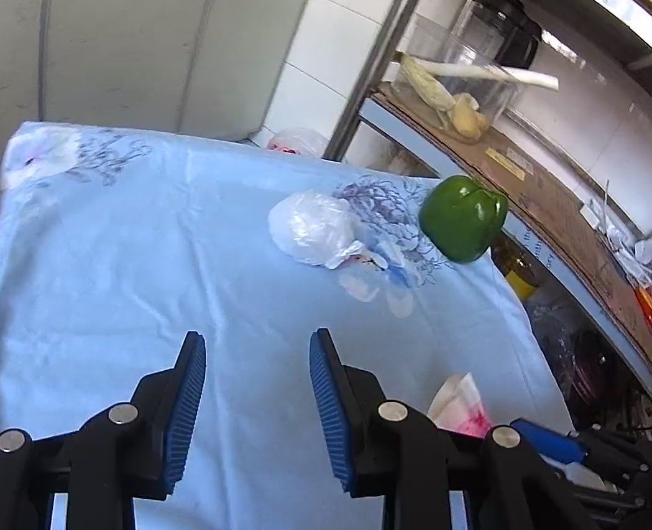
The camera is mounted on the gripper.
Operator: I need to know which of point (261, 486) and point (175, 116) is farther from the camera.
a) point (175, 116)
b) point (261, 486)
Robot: a
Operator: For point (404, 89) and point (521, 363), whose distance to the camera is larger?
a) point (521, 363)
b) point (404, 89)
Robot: b
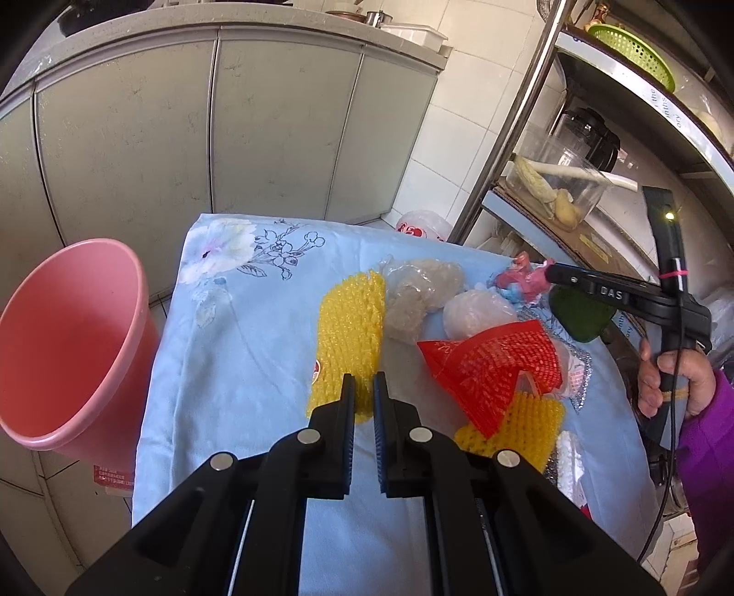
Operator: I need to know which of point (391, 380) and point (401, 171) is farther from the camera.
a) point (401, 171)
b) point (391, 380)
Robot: a
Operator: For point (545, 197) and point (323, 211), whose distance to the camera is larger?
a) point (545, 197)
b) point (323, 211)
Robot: b
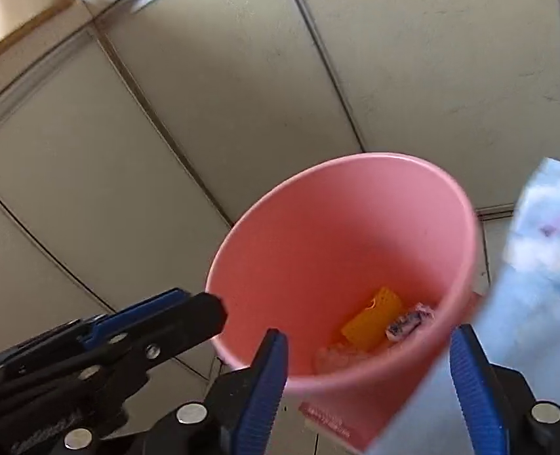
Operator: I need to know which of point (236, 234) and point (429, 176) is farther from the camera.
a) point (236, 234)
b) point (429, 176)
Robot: a
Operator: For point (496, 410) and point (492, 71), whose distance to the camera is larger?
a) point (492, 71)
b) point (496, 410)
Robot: a
